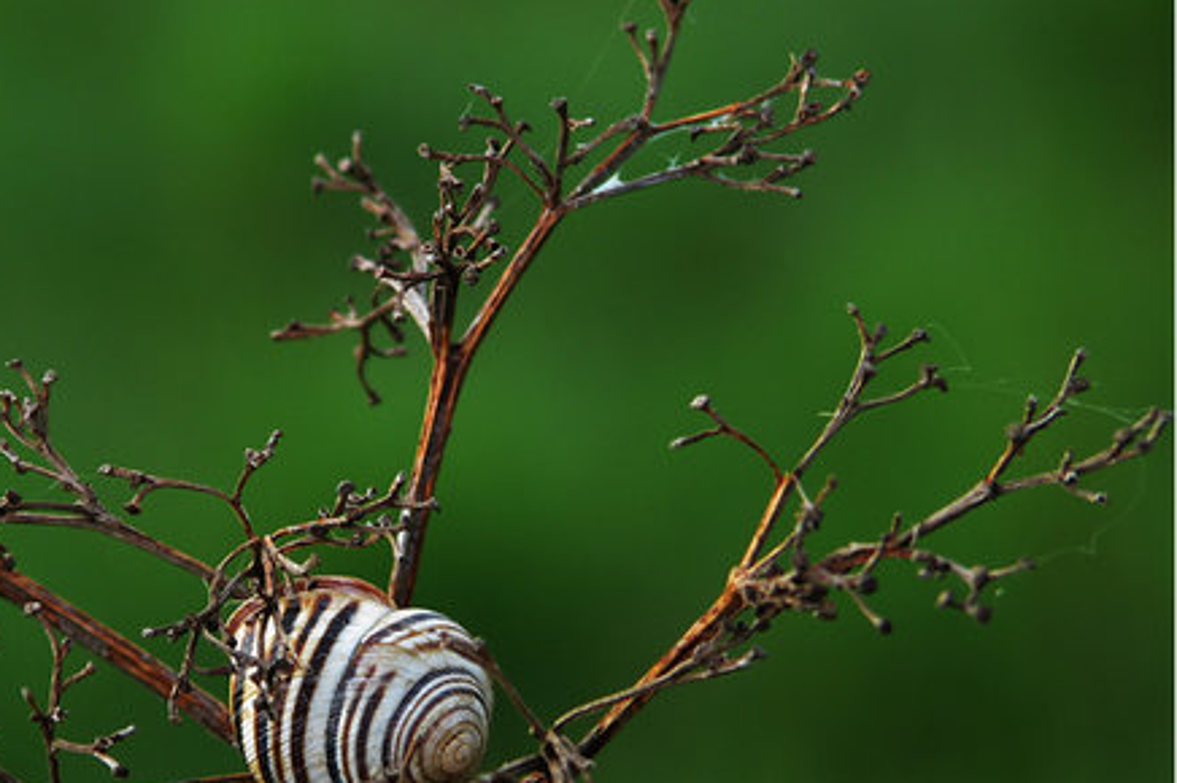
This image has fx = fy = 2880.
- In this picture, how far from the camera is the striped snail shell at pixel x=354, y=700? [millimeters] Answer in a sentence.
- The striped snail shell at pixel x=354, y=700 appears at a camera distance of 185 mm.
